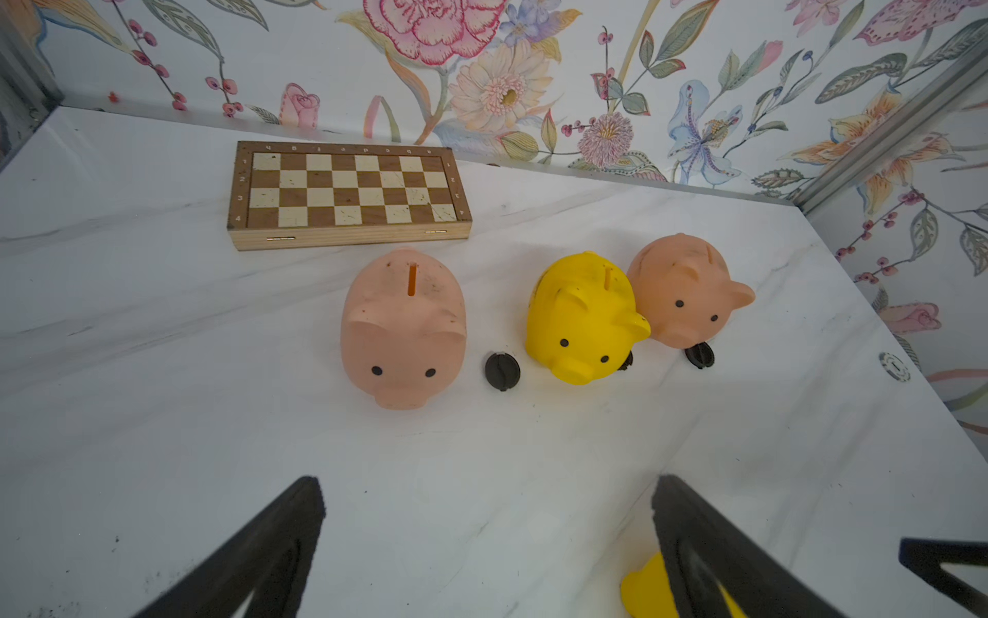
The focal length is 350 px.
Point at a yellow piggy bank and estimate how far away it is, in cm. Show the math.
Position in the image: (584, 323)
Edge pixels: (543, 364), (623, 273)
Apparent span = √((623 − 543)² + (364 − 273)²) = 121 px
Physical span ≈ 10.3 cm
Depth = focal length × physical span / apparent span = 350 × 10.3 / 121 = 29.8 cm
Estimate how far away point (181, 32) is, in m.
0.381
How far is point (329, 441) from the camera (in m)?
0.278
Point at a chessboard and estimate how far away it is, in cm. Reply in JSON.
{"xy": [314, 194], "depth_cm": 36.1}
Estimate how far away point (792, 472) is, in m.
0.363
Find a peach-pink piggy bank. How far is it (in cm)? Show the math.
Position in the image: (403, 331)
Edge pixels: (341, 329), (465, 329)
Apparent span = 465 − 341 = 124 px
Physical span ≈ 8.4 cm
Depth = focal length × physical span / apparent span = 350 × 8.4 / 124 = 23.7 cm
